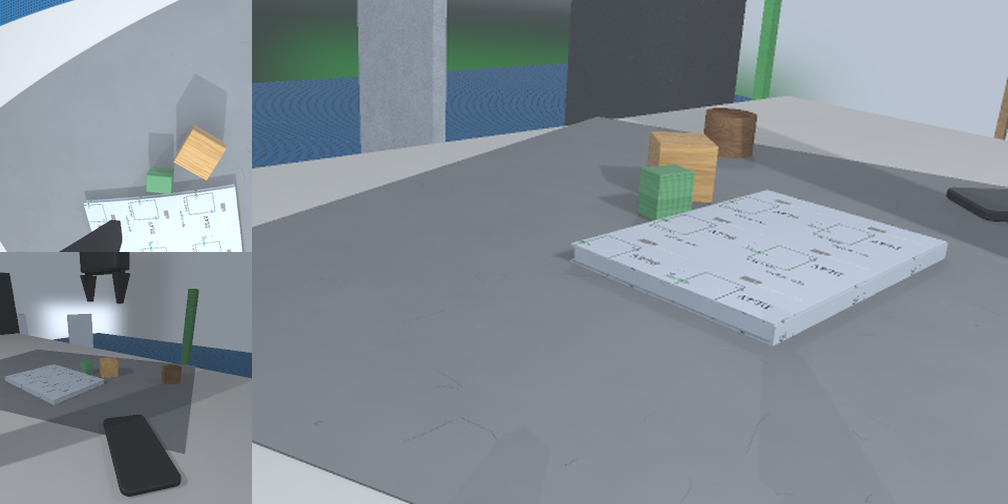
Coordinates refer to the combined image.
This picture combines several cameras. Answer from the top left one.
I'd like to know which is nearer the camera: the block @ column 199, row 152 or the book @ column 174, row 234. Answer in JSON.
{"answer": "block"}
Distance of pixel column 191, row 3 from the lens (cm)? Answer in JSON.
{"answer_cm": 30.2}
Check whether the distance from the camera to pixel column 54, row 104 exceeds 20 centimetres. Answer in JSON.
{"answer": true}
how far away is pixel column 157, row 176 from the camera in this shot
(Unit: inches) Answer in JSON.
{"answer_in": 12.1}
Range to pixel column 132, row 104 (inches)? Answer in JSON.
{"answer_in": 13.3}
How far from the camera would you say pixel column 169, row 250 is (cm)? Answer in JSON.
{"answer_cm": 34.1}
